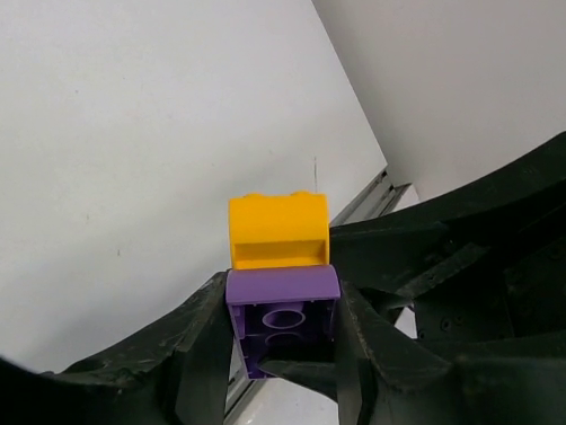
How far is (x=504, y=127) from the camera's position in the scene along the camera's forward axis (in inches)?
27.87

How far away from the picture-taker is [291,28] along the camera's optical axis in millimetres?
669

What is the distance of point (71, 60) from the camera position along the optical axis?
0.37 m

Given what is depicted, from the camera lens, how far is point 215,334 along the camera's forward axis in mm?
108

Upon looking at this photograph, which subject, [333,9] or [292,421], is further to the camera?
[333,9]

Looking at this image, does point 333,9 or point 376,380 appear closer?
point 376,380

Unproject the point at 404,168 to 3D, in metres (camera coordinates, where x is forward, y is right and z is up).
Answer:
(0.826, 0.227, 0.082)

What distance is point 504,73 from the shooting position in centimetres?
67.9

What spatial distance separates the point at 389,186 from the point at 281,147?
324mm

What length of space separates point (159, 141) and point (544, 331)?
354 millimetres

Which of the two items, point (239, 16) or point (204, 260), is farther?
point (239, 16)

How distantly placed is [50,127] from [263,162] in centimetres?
23.7

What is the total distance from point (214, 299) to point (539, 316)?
0.12m

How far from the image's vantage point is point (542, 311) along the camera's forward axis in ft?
0.49

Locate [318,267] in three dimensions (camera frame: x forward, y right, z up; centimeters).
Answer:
(13.5, 1.1, -1.7)

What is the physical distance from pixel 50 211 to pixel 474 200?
0.28 meters

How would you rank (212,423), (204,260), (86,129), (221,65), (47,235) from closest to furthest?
1. (212,423)
2. (47,235)
3. (86,129)
4. (204,260)
5. (221,65)

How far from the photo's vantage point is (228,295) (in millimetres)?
124

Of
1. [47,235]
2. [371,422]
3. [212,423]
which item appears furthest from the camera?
[47,235]

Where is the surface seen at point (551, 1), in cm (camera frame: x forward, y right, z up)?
(61.4, 37.6, 29.4)

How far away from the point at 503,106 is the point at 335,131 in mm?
275

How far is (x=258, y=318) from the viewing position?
0.14 meters

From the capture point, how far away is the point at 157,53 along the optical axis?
448 mm
